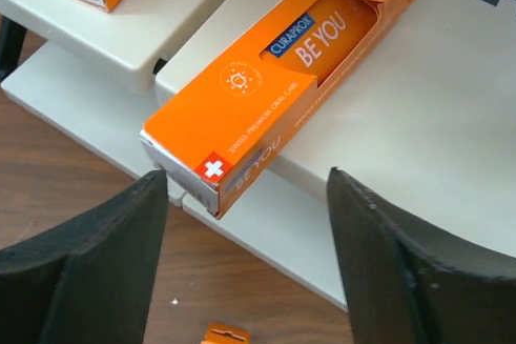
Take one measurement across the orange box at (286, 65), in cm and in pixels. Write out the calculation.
True size ≈ 4.7 cm
Edges: (247, 30), (324, 99)
Apparent size = √((324 - 247)² + (99 - 30)²) = 103 px
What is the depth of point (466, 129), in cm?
20.0
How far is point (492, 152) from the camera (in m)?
0.20
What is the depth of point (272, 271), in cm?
38.5
